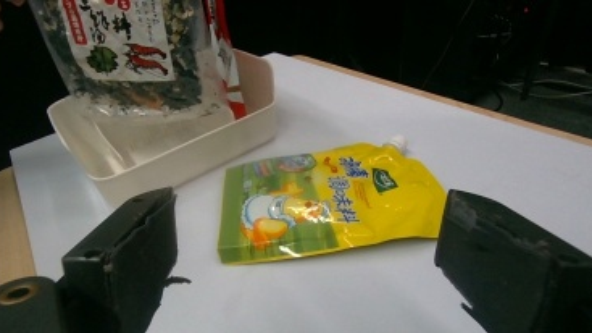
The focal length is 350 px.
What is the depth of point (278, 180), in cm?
34.0
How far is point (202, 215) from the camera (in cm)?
35.1
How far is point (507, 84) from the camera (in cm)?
175.2
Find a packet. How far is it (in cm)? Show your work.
Location: (347, 198)
Opposite edges: (221, 216), (438, 183)
Size in the image = √((438 − 221)² + (216 − 183)²) = 219 px
Real size ≈ 19.9 cm
Depth = focal length × real size ÷ size in the image = 350 × 19.9 ÷ 219 = 31.8 cm
